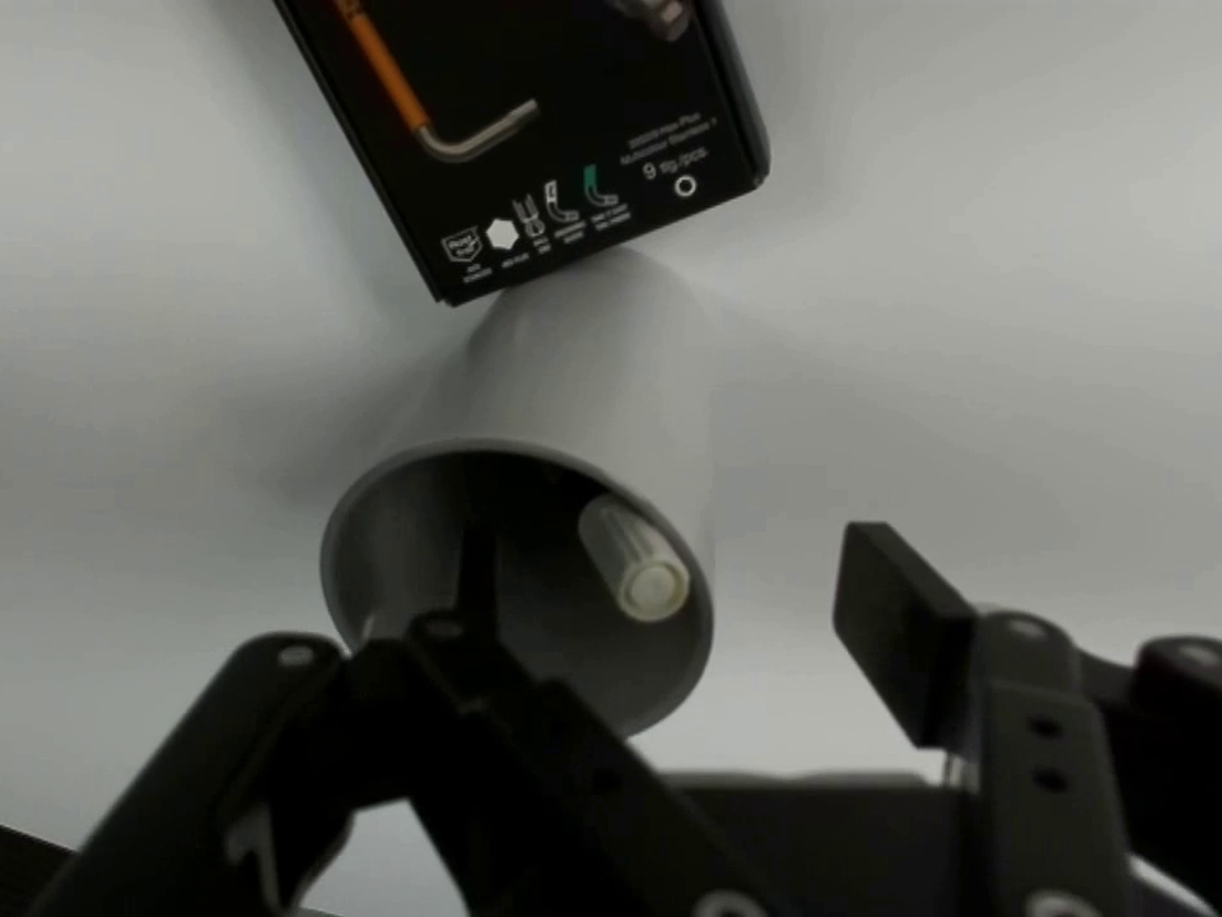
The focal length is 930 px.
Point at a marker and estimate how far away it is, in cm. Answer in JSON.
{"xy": [637, 562], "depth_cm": 16.6}
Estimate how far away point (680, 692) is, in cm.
19.4
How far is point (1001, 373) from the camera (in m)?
0.275
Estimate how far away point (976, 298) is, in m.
0.265
